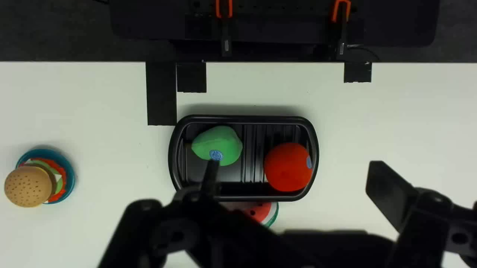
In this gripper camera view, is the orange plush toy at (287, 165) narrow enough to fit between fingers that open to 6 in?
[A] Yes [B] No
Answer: A
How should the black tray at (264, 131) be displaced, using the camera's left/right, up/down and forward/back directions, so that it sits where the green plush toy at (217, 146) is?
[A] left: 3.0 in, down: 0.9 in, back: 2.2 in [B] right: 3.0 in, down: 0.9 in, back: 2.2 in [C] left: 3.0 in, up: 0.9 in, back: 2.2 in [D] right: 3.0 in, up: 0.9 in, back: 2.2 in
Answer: A
